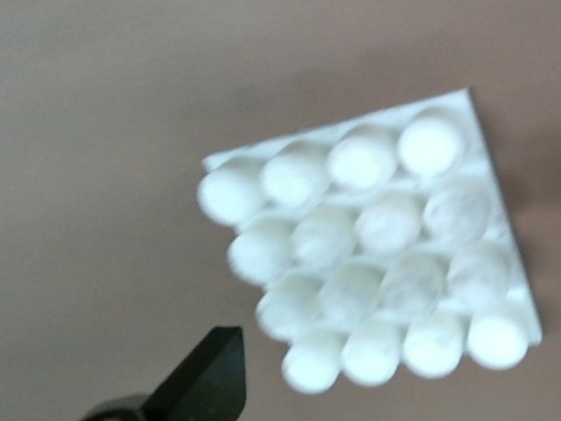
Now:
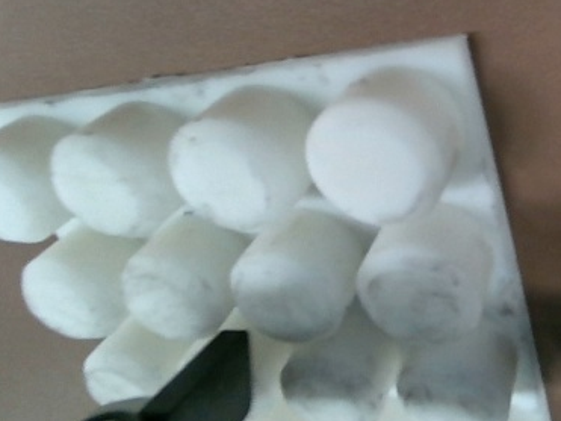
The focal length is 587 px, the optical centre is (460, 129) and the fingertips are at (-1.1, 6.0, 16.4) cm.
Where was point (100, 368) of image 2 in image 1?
[270, 304]
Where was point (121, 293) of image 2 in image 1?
[292, 245]
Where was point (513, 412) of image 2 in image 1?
[512, 301]
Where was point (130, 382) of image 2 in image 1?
[290, 309]
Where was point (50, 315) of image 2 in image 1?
[248, 267]
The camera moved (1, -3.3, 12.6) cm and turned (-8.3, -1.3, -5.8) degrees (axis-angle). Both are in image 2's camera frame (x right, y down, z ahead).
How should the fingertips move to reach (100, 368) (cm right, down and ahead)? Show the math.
In image 1: (270, 304)
Lens distortion: small
With the camera's turn undone = (270, 304) rotated by (8.3, 1.3, 5.8) degrees = (278, 195)
Disparity in x = 278 - 100 = 178 px
Pixels from centre = 278 - 460 = -182 px
Depth = (focal length · move right - pixels from centre · move ahead) / disparity = (587 · 1 - (-182) · 12.6) / 178 = (587 - (-2293.2)) / 178 = 2880.2 / 178 = 16.2 cm
Right of the camera ≈ -10.1 cm
Down from the camera ≈ 6.7 cm
From the fingertips = (right, down, depth) - fingertips = (-10.1, 6.7, 16.2) - (-1.1, 6.0, 16.4) = (-9.0, 0.7, -0.2) cm
Would closing now pinch that exact spot? no
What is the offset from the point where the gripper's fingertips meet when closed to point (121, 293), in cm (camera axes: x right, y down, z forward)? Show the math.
In image 1: (292, 245)
Lens distortion: small
With the camera's turn undone = (292, 245) rotated by (8.3, 1.3, 5.8) degrees = (302, 142)
Disparity in x = 302 - 121 = 181 px
Pixels from centre = 302 - 460 = -158 px
Depth = (focal length · move right - pixels from centre · move ahead) / disparity = (587 · 1 - (-158) · 12.6) / 181 = (587 - (-1990.8)) / 181 = 2577.8 / 181 = 14.2 cm
Right of the camera = (x - centre x) · depth / focal length = (121 - 460) · 14.2 / 587 = -8.2 cm
Down from the camera = (y - centre y) · depth / focal length = (293 - 129) · 14.2 / 587 = 4.0 cm
From the fingertips = (right, down, depth) - fingertips = (-8.2, 4.0, 14.2) - (-1.1, 6.0, 16.4) = (-7.1, -2.0, -2.2) cm
Would closing now pinch that exact spot? no
